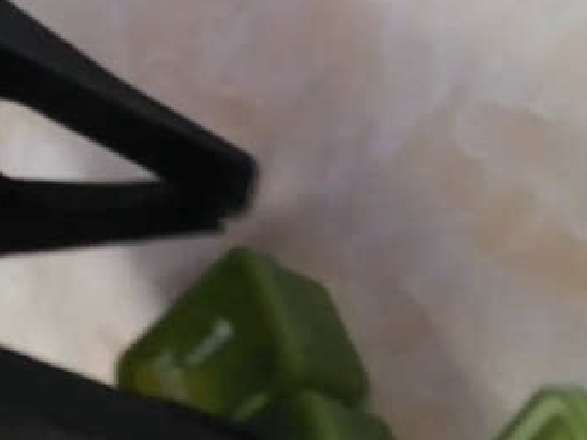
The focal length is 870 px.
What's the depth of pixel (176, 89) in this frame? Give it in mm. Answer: 224 millimetres
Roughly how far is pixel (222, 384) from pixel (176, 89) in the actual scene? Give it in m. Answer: 0.103 metres
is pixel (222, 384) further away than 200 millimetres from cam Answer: No
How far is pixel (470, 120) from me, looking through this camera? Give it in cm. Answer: 15.9 centimetres
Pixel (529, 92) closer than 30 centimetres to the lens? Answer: Yes
